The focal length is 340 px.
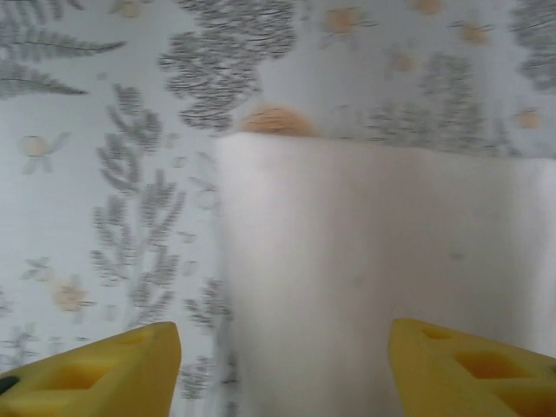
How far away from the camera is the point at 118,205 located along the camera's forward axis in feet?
0.476

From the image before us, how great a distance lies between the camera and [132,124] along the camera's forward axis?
0.487ft

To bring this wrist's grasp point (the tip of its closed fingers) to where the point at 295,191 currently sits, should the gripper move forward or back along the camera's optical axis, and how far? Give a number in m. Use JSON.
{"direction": "forward", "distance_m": 0.039}

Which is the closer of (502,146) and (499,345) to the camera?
(499,345)

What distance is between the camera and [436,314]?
152 millimetres

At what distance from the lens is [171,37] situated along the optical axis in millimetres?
155

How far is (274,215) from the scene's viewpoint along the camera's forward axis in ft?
0.440

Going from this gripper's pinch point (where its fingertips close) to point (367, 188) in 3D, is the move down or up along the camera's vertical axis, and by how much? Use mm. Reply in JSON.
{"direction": "up", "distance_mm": 44}

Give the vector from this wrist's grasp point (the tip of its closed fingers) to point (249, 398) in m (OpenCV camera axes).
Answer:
(-0.015, 0.052, 0.062)

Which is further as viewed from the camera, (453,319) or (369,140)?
(369,140)

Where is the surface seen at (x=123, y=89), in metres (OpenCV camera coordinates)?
(-0.069, -0.053, 0.148)

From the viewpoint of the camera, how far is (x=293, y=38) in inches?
6.74

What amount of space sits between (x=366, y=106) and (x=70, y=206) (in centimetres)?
14.9

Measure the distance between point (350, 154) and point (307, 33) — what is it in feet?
0.257

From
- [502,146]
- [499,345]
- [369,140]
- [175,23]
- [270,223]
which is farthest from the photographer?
[502,146]

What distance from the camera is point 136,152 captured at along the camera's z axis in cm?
14.8

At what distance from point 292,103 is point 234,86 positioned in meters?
0.030

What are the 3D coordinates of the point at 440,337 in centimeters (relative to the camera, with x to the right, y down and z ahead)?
(3.8, 3.1, 7.9)

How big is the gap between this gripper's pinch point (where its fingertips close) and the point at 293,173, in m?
0.062

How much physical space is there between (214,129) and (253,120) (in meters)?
0.019

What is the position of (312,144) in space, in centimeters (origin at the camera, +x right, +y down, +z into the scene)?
(1.2, -2.5, 13.3)

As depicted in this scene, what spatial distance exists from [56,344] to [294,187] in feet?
0.378

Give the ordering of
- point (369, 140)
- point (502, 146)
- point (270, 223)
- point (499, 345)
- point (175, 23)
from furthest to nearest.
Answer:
1. point (502, 146)
2. point (369, 140)
3. point (175, 23)
4. point (270, 223)
5. point (499, 345)

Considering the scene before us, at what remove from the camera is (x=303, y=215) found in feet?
0.440

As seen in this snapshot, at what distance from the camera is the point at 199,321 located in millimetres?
151

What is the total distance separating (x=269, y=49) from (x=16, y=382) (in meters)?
0.159

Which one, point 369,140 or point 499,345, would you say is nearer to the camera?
point 499,345
